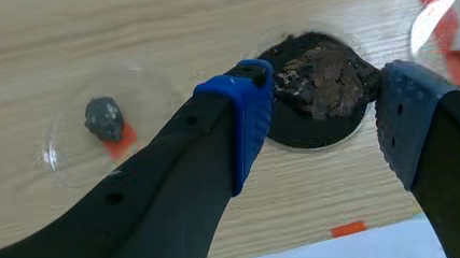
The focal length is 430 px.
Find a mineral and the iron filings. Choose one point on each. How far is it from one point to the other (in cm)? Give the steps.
Mineral: pixel (323, 80), depth ~ 14.2 cm
Iron filings: pixel (302, 130), depth ~ 27.4 cm
Gap in the image plane ~ 3.4 cm
Depth gap = 27.4 - 14.2 = 13.2 cm
Total distance = sqrt(gap in the image plane**2 + depth gap**2) = sqrt(3.4**2 + 13.2**2) = 13.6 cm
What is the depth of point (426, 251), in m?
0.247
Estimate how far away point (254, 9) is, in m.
0.315
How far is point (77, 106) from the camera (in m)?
0.288
